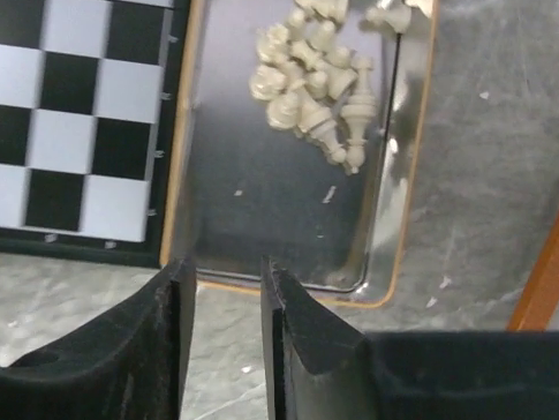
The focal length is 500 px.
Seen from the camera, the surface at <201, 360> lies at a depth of twenty-nine centimetres.
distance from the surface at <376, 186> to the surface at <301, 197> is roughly five centimetres
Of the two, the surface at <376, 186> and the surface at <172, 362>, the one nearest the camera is the surface at <172, 362>.
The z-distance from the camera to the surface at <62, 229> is twenty-six centimetres.
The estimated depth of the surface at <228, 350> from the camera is twenty-nine centimetres.
